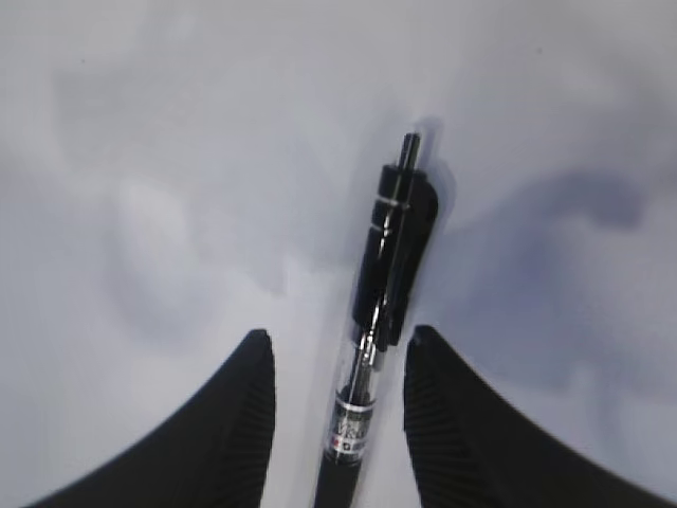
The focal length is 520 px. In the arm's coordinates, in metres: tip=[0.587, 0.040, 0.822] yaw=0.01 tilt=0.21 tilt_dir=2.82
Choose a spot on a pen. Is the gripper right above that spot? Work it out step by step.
Pen: at (386, 297)
Where the gripper would land: (348, 302)
Error right in the picture ≈ 0.011 m
Error up in the picture ≈ 0.003 m
Picture right, in the arm's axes = (cos(yaw), sin(yaw)) = (cos(0.01), sin(0.01)) = (1.000, 0.010)
Picture up, in the arm's axes = (-sin(yaw), cos(yaw)) = (-0.010, 1.000)
Move = error right * picture right + error up * picture up = 0.011 * (1.000, 0.010) + 0.003 * (-0.010, 1.000) = (0.011, 0.003) m
Goal = tip + move = (0.587, 0.040) + (0.011, 0.003) = (0.598, 0.043) m
Length of the move = sqrt(0.011^2 + 0.003^2) = 0.011 m
Lined up (within 0.02 m)? 0.011 < 0.02, so yes
